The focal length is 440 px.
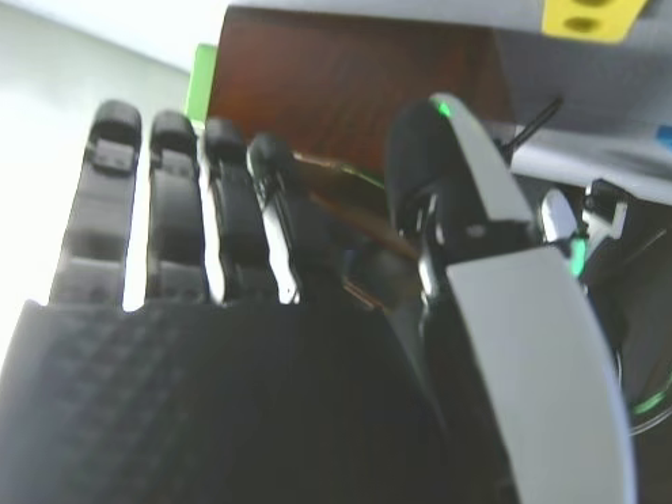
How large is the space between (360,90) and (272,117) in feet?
0.139

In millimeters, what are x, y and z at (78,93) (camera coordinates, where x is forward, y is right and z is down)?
(360, -223, -138)

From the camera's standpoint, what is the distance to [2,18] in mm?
296

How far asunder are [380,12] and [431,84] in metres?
0.037

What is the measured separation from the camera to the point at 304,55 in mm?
196

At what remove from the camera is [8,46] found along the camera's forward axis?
0.307 meters

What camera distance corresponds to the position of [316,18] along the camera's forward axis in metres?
0.194

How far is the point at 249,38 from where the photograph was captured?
20.4cm

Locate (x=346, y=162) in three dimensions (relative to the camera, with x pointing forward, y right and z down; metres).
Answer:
(0.189, 0.005, -0.039)

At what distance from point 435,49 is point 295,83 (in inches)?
2.47

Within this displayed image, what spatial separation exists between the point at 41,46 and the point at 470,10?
0.337m

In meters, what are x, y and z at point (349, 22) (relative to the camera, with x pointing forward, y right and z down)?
(0.190, 0.006, -0.102)

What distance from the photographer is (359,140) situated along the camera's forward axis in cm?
18.7

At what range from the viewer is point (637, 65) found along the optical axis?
0.172 m

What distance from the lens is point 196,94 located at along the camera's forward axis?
0.310 metres

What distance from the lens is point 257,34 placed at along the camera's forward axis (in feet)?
0.666
